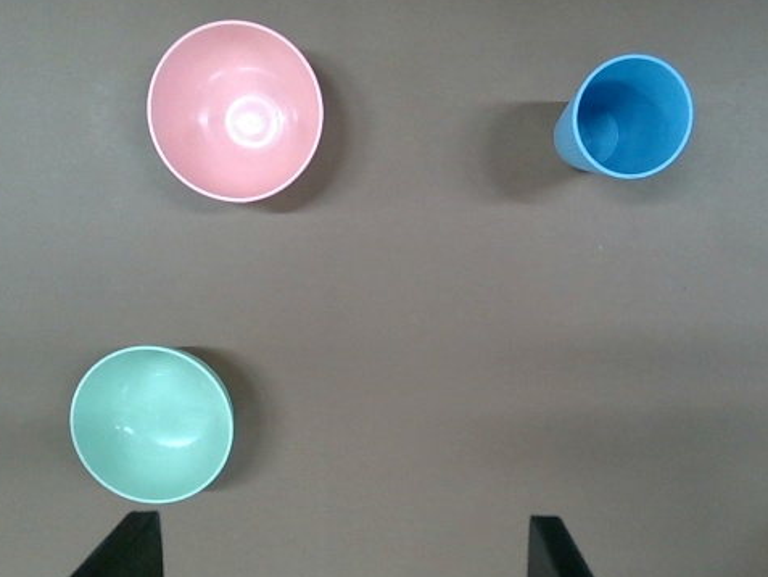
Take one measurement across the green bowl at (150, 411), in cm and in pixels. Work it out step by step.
Real span ~ 13.2 cm
Opposite edges: (71, 425), (232, 425)
Span in pixels = 232 - 71 = 161 px
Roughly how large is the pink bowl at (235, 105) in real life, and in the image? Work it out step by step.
Real span ~ 13.4 cm
Opposite edges: (207, 193), (263, 27)
Span in pixels = sqrt((263 - 207)**2 + (193 - 27)**2) = 175 px
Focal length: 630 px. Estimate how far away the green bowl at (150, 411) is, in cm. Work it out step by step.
Depth = focal length * real span / span in pixels = 630 * 13.2 / 161 = 51.7 cm
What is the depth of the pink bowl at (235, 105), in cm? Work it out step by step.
Depth = focal length * real span / span in pixels = 630 * 13.4 / 175 = 48.2 cm
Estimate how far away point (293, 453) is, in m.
0.57
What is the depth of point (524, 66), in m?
0.52
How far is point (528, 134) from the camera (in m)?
0.53
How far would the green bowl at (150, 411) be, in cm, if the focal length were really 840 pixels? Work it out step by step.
Depth = focal length * real span / span in pixels = 840 * 13.2 / 161 = 68.9 cm
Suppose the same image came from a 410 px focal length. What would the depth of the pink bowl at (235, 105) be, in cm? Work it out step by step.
Depth = focal length * real span / span in pixels = 410 * 13.4 / 175 = 31.4 cm
